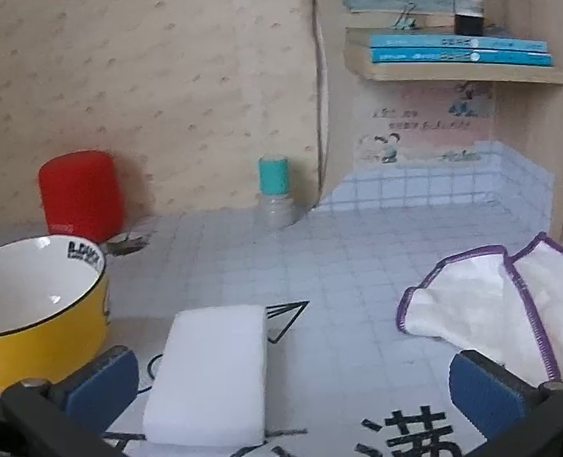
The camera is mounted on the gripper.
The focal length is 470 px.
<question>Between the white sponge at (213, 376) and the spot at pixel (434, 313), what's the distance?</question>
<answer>Approx. 13.9 centimeters</answer>
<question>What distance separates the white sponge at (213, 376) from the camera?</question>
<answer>Approx. 23.3 centimeters</answer>
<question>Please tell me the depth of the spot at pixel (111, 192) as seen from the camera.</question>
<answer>Approx. 42.5 centimeters</answer>
